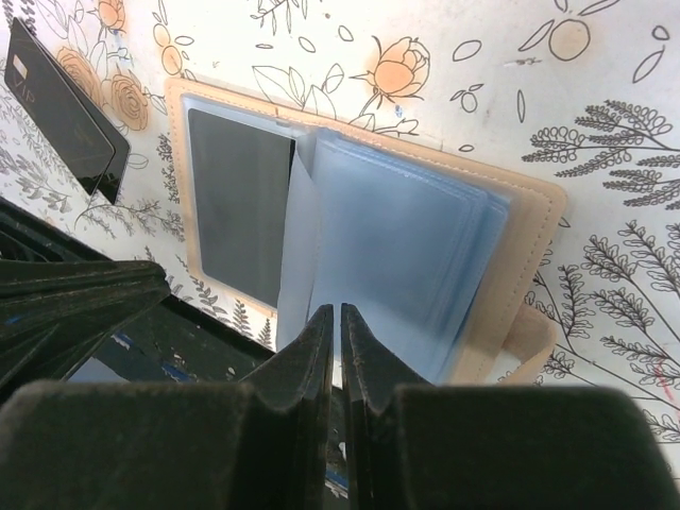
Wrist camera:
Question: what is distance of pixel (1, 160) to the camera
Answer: 12 inches.

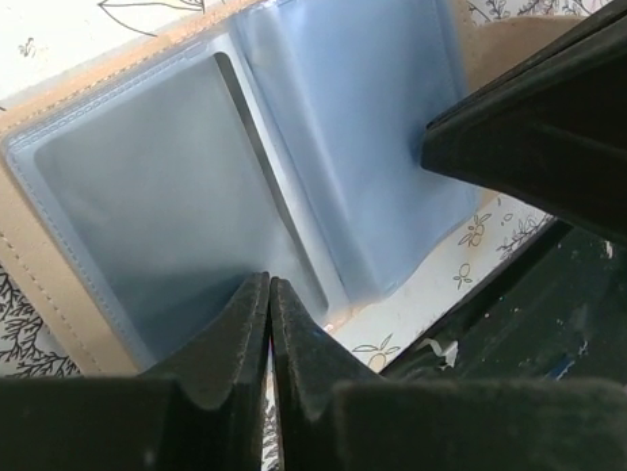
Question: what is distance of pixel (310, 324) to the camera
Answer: 4 inches.

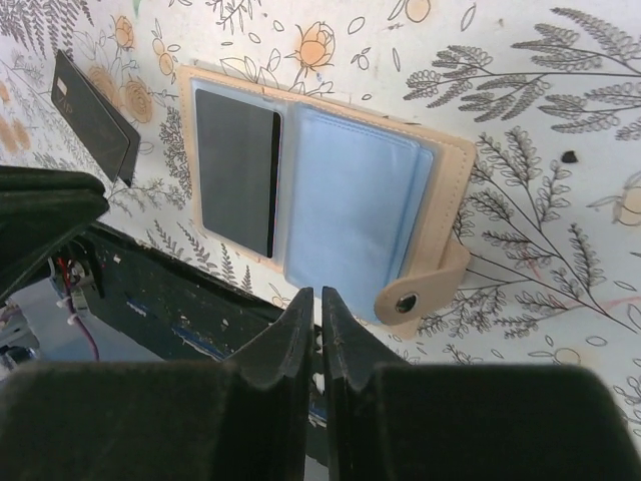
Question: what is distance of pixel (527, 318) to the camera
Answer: 6 inches.

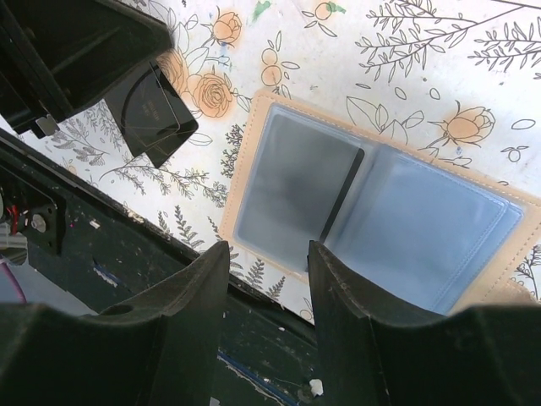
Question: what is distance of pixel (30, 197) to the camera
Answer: 13 inches.

